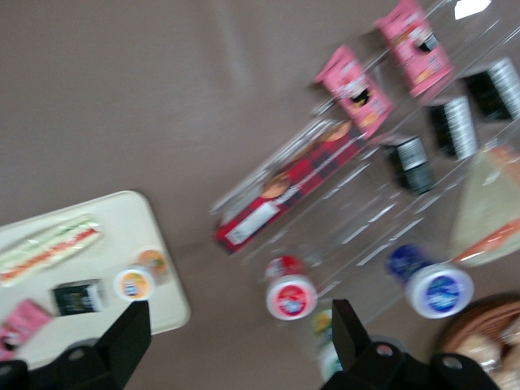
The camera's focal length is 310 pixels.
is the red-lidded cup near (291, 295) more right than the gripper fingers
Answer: Yes
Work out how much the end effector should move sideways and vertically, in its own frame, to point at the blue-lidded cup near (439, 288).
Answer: To center the blue-lidded cup near (439, 288) on the tool axis, the gripper moves 19.0 centimetres right and 6.2 centimetres down.
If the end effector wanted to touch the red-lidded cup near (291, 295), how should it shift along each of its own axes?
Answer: The hand-frame displacement from the fingertips to the red-lidded cup near (291, 295) is 4.2 centimetres right, 9.7 centimetres down and 21.6 centimetres forward.
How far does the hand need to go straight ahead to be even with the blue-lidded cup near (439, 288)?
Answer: 15.8 centimetres.
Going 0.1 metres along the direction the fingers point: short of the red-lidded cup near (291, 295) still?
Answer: Yes
